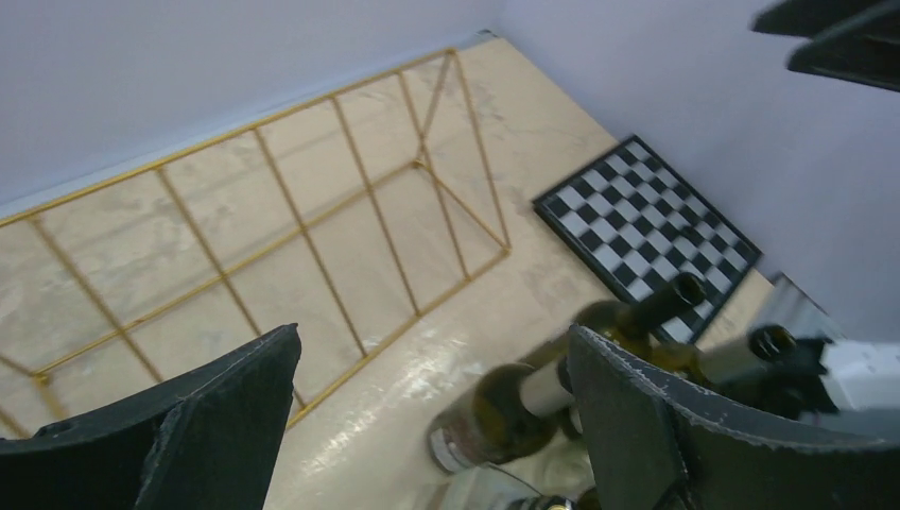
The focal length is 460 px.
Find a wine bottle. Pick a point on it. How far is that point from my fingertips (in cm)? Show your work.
Where the fingertips would meet: at (432, 334), depth ~ 14.8 cm
Wine bottle: at (495, 427), depth ~ 34.2 cm
Ahead = object depth - fingertip depth = 34.2 - 14.8 = 19.4 cm
Right of the fingertips ~ 3.6 cm
Down from the fingertips ~ 10.2 cm
Straight-line distance = sqrt(ahead**2 + right**2 + down**2) = sqrt(19.4**2 + 3.6**2 + 10.2**2) = 22.2 cm
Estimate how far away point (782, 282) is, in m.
0.795
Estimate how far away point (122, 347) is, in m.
0.470
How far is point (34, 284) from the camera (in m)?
0.477
